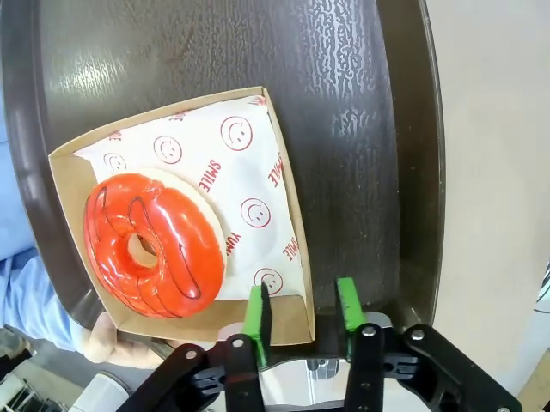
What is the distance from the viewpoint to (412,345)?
0.090 meters

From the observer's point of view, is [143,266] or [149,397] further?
[143,266]

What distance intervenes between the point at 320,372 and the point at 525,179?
441 millimetres

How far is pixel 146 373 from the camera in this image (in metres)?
2.214

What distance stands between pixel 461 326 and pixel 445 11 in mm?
488

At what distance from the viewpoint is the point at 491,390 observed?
6.2 centimetres

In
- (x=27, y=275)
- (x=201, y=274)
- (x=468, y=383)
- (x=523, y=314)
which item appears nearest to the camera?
(x=468, y=383)

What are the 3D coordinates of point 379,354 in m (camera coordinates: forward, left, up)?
(0.088, -0.033, -0.046)

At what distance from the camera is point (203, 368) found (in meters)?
0.094

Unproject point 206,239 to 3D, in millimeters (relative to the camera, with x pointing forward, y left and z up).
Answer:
(151, 33, -14)

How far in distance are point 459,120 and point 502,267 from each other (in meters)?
0.245

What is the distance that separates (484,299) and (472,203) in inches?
7.08

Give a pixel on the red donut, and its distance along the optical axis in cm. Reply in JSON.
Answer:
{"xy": [185, 249], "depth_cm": 14.8}

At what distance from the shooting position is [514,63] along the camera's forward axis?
29.1cm

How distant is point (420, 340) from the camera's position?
92 mm

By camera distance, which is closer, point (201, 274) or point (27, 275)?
point (201, 274)

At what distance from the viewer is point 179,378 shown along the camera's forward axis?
8.7 centimetres

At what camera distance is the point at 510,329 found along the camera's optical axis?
42.8cm
